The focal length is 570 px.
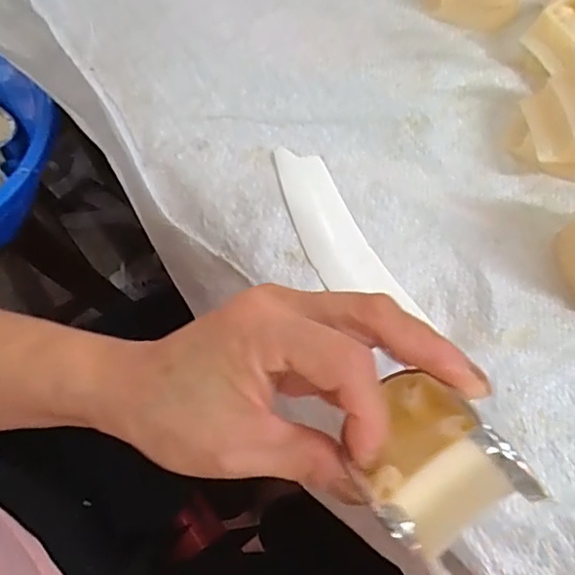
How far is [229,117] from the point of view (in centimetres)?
35.2

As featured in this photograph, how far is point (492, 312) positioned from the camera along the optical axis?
0.31m

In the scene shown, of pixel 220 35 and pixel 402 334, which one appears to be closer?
pixel 402 334

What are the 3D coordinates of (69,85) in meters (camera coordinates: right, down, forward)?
(-0.150, -0.139, 0.396)

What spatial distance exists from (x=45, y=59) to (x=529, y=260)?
34.2 centimetres

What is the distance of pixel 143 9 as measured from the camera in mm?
375

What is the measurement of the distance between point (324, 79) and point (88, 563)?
1.080 ft

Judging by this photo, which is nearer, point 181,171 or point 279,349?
point 279,349

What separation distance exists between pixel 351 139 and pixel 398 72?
0.176 feet

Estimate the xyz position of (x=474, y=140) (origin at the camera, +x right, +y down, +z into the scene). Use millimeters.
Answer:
(115, -90, 349)

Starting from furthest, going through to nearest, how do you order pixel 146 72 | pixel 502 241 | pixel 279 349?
pixel 146 72 > pixel 502 241 > pixel 279 349

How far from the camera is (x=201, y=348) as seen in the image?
19.8 centimetres

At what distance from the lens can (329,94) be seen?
0.35 meters

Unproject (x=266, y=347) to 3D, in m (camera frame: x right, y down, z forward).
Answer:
(-0.007, 0.020, 0.189)

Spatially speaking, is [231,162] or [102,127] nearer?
[231,162]

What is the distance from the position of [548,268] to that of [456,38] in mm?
171

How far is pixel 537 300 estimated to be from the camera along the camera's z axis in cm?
31.1

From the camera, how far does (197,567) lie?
429 mm

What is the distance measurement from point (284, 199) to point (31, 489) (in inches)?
9.32

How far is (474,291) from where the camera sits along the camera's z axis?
1.024ft

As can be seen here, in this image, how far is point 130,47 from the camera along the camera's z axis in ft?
1.21

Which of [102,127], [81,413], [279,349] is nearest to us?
[279,349]

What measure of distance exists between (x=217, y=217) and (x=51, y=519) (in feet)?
0.69
